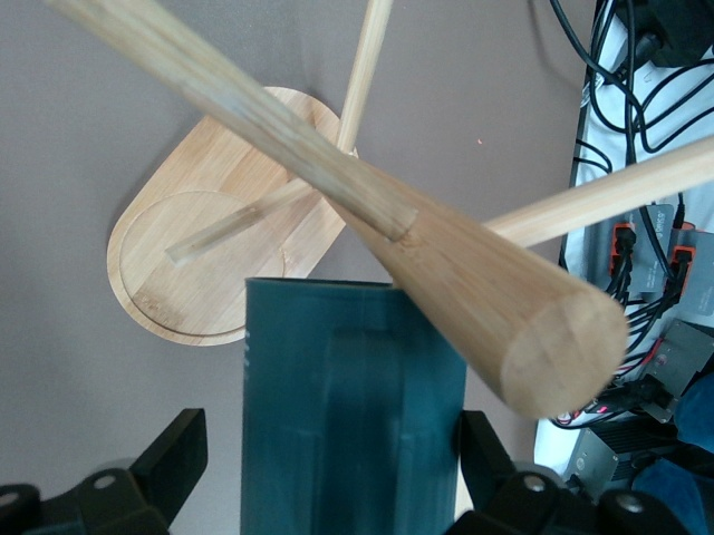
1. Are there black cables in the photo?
Yes, there are black cables along the right side.
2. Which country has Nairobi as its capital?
Kenya
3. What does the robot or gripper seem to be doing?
Handling a mug and wooden items
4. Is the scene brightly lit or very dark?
Brightly lit
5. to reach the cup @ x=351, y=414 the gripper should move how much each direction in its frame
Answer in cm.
right 0.8, then up 3.0, then back 5.0
